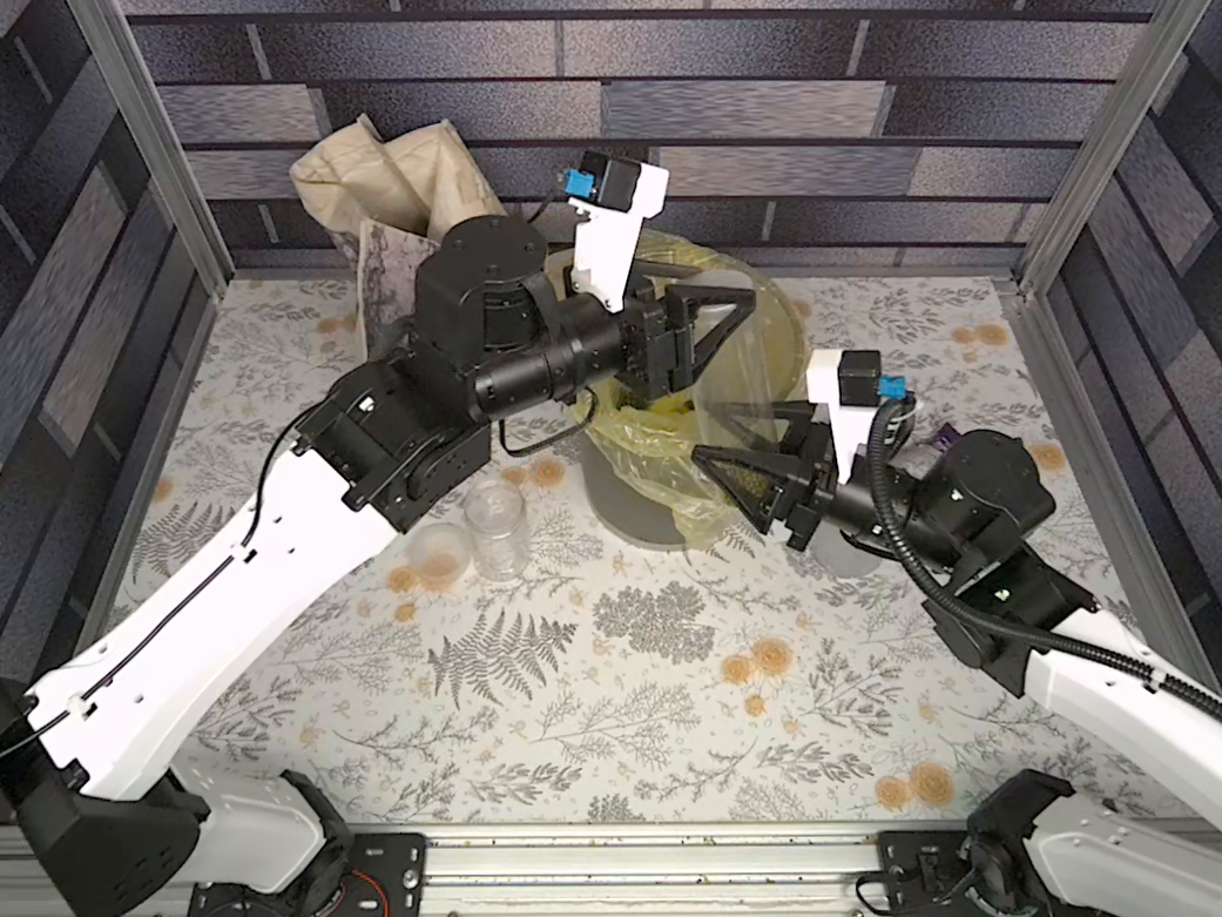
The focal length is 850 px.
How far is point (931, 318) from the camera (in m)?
1.188
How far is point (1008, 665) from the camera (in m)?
0.560
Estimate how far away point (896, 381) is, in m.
0.575
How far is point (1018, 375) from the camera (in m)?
1.120
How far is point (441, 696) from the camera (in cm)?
86.3
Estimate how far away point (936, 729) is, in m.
0.841
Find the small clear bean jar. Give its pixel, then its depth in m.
(503, 546), 0.939 m
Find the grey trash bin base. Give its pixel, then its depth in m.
(646, 513), 0.719 m
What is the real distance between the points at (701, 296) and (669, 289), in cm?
2.2
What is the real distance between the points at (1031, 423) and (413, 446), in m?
0.906
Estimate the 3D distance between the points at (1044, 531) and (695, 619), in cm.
42.1
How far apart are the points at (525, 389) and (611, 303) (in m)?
0.077
